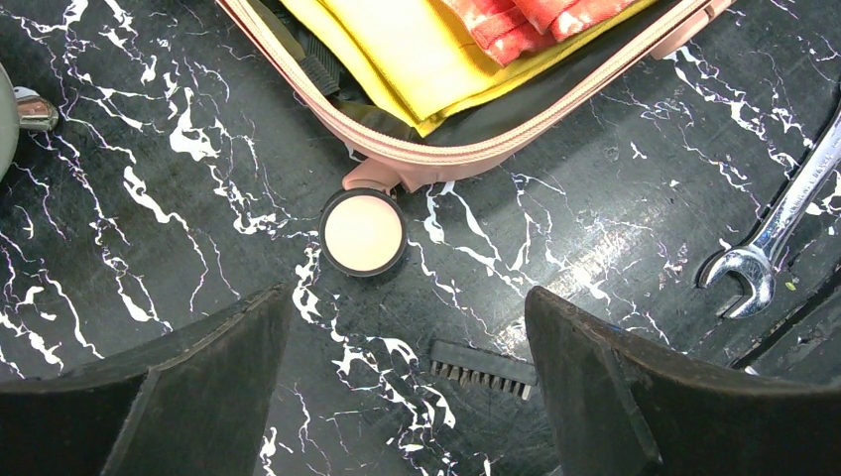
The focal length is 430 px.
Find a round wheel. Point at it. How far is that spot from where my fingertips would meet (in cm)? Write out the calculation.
Where the fingertips would meet: pixel (405, 293), depth ≈ 14.9 cm
Round wheel: pixel (363, 220), depth ≈ 25.9 cm
Forward = object depth - fingertip depth = 25.9 - 14.9 = 11.0 cm
Right of the fingertips ≈ -2.7 cm
Down from the fingertips ≈ -3.1 cm
Total distance = √(forward² + right² + down²) = √(11.0² + (-2.7)² + (-3.1)²) = 11.7 cm
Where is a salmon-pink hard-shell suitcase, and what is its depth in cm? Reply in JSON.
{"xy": [410, 163], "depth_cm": 20.2}
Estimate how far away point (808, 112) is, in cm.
31.4
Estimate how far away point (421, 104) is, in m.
0.273
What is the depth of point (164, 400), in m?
0.074
